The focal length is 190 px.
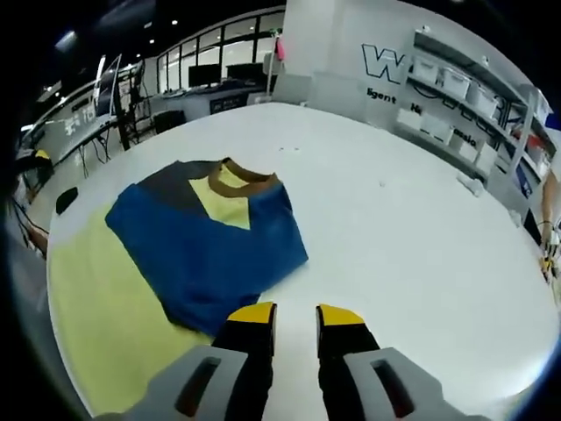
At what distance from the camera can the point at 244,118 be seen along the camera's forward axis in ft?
1.95

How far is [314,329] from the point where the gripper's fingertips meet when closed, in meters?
0.05

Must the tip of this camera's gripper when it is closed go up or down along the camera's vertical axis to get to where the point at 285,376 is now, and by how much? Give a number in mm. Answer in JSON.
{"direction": "down", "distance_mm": 71}

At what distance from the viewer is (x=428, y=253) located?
0.715 ft

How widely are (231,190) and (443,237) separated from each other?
0.35 meters

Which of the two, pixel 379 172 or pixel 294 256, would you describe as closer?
pixel 294 256

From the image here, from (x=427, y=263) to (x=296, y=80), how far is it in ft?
8.03

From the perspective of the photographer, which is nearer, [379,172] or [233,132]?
[379,172]

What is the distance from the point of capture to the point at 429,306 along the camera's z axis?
0.515 ft

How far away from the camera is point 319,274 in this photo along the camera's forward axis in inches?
7.34

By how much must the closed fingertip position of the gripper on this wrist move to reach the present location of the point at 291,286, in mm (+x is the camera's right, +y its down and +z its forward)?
(-11, 10, 46)

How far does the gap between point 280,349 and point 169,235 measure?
0.17 metres

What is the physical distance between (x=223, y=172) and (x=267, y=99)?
2201mm

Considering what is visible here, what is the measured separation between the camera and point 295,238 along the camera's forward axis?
0.20 meters

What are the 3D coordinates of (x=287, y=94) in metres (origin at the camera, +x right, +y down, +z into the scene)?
(-0.036, -1.609, 1.995)

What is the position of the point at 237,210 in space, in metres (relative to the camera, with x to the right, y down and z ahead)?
(-0.065, -0.011, 0.224)

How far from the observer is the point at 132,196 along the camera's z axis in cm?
22.0

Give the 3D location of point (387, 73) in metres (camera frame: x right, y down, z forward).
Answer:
(1.195, -1.818, 1.529)

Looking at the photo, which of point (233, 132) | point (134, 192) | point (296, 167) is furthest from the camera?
point (233, 132)

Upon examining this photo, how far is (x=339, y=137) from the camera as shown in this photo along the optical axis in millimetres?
522

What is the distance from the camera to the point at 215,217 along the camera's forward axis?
0.710 feet

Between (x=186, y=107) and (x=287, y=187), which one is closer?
(x=287, y=187)

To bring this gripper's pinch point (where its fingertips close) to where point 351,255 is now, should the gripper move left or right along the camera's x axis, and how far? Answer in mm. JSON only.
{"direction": "right", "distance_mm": 59}

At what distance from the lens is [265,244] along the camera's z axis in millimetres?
185

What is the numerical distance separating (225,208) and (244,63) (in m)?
3.78

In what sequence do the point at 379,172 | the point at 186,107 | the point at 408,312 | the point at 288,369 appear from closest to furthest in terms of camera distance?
the point at 288,369 → the point at 408,312 → the point at 379,172 → the point at 186,107
